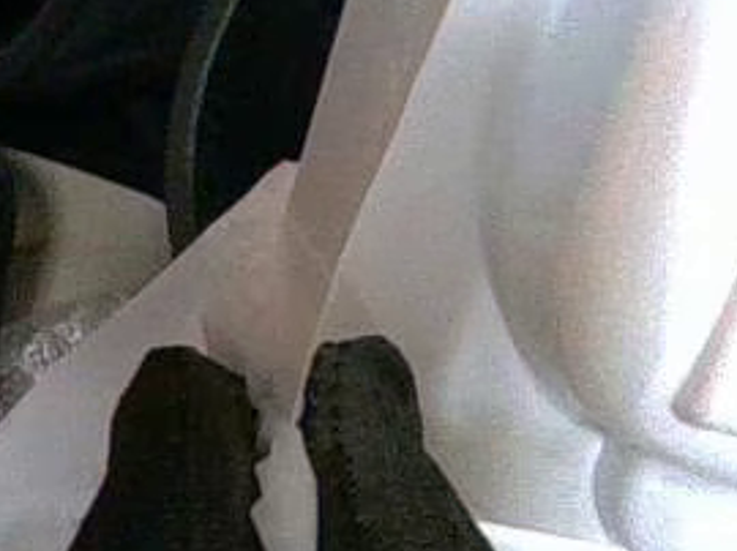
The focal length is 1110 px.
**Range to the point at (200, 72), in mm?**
341 mm

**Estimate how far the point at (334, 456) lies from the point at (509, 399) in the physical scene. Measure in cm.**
3.5 cm

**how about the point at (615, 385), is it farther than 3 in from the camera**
yes

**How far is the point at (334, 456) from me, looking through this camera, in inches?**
3.0 in

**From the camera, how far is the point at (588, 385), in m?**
0.095 m

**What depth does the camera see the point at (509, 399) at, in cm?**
10.7 cm

